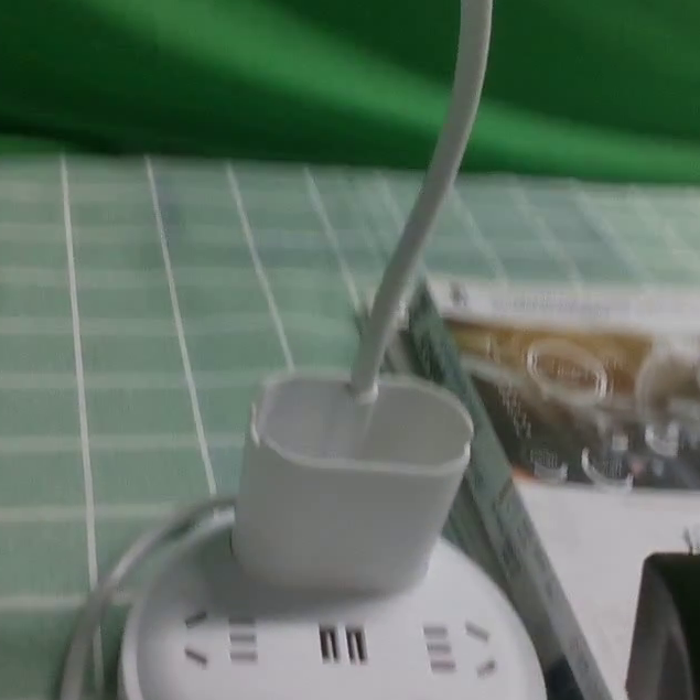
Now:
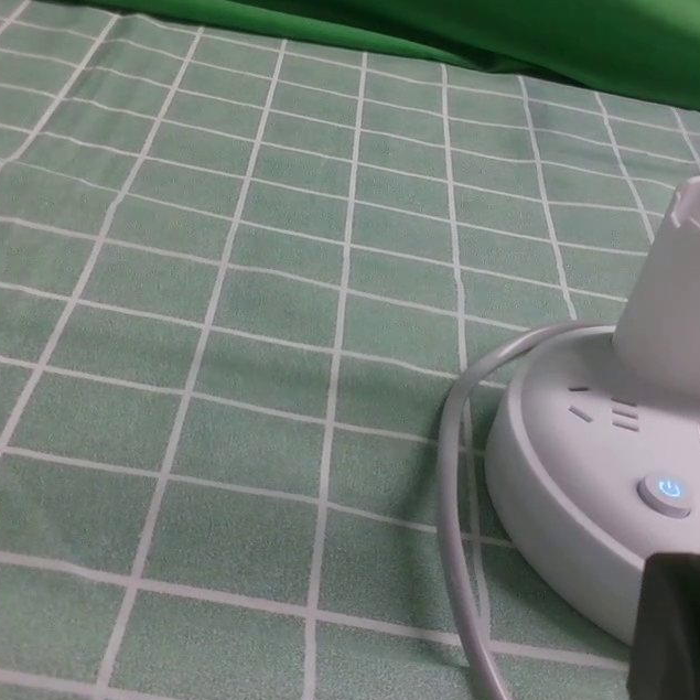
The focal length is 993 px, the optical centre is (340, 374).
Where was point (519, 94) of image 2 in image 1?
[147, 182]
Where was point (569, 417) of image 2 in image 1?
[186, 664]
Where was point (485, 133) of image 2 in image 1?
[113, 245]
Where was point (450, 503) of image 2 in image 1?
out of view
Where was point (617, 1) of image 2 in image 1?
[227, 76]
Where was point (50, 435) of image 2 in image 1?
out of view
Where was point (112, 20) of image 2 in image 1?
out of view
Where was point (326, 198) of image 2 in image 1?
out of view
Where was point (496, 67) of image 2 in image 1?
[122, 148]
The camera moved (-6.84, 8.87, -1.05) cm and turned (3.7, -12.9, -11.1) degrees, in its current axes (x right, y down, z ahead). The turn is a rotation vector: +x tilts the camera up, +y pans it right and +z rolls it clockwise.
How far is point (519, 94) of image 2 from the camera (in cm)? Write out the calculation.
Same point in image 1: (147, 182)
Lens distortion: small
Corrected for the turn = (147, 182) rotated by (-3.7, 12.9, 11.1) degrees = (406, 239)
Parallax in y = 239 - 94 = 145 px
Pixels from centre = 239 - 374 = -135 px
Depth = (focal length * move down - pixels from centre * move ahead) / parallax = (993 * 8.87 - (-135) * (-1.05)) / 145 = (8807.91 - 141.75) / 145 = 8666.16 / 145 = 59.8 cm
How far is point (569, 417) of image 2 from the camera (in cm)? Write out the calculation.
Same point in image 1: (186, 664)
Lens distortion: small
Corrected for the turn = (186, 664) rotated by (-3.7, 12.9, 11.1) degrees = (349, 716)
Parallax in y = 716 - 417 = 299 px
Pixels from centre = 716 - 374 = 342 px
Depth = (focal length * move down - pixels from centre * move ahead) / parallax = (993 * 8.87 - 342 * (-1.05)) / 299 = (8807.91 - (-359.1)) / 299 = 9167.01 / 299 = 30.7 cm
